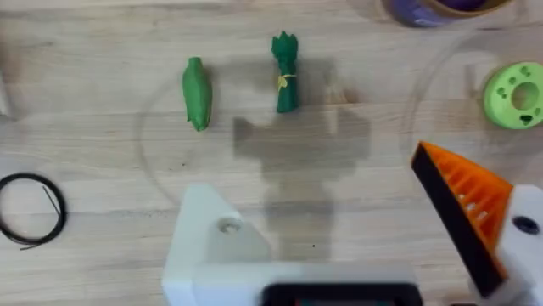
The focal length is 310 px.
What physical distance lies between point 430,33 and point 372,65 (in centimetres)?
9.0

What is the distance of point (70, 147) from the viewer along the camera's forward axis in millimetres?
429

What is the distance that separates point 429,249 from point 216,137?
0.35 metres

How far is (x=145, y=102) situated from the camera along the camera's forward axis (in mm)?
427

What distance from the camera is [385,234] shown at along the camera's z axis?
45.2 cm

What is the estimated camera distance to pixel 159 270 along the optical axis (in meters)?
0.45

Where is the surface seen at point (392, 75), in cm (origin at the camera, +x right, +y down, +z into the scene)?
(17.2, -11.3, 43.2)

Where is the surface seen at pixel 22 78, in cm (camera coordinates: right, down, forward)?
(-33.3, -10.4, 41.7)

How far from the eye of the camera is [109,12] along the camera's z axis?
0.42m

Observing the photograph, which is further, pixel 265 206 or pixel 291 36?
pixel 265 206

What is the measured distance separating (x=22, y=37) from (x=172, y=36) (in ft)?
0.66

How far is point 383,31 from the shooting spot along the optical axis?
1.396 feet

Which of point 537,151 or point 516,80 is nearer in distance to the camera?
point 516,80

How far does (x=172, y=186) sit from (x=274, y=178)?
0.14m

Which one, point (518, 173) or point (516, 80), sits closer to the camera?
point (516, 80)

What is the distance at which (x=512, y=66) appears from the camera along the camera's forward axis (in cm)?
40.4

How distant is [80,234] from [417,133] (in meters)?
0.50

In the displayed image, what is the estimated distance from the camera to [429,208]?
450 millimetres

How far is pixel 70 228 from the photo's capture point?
1.441 ft

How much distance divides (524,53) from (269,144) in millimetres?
379

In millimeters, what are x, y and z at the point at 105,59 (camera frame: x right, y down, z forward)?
(-222, -130, 419)
